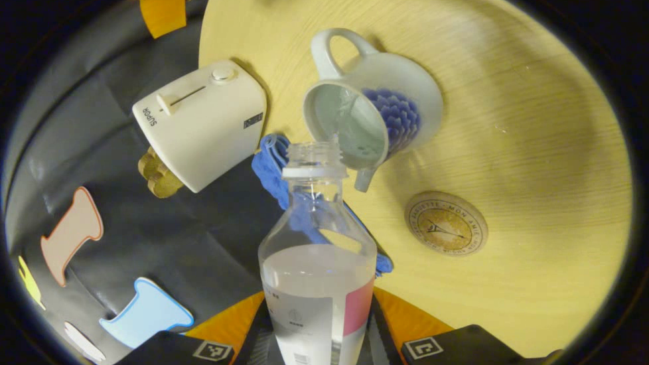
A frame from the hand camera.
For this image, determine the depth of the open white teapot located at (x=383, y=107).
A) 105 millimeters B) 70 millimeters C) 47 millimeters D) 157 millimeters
A
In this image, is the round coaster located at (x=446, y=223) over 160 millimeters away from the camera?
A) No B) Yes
B
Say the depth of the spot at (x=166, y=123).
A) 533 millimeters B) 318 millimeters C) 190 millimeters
C
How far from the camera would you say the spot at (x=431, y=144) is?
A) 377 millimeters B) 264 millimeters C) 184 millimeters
C
